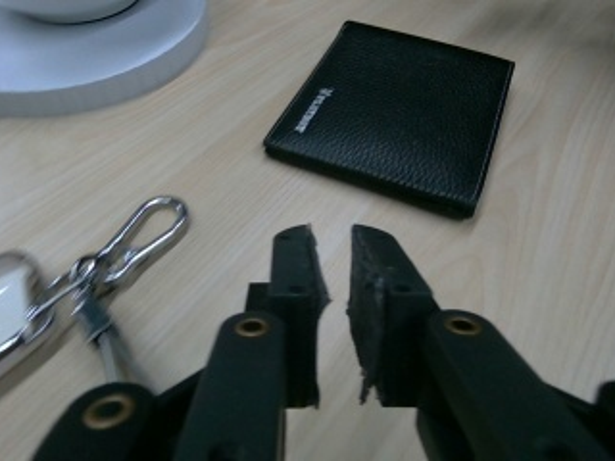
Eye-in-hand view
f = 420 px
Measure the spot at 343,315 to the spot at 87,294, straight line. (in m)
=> 0.090 meters.
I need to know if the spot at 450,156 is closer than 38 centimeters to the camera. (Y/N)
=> Y.
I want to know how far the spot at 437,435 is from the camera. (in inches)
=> 2.8 inches.
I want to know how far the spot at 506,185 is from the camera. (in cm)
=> 20.2 centimeters.
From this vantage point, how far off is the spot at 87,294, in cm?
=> 14.2 centimeters.
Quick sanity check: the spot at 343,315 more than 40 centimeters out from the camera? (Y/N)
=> N.
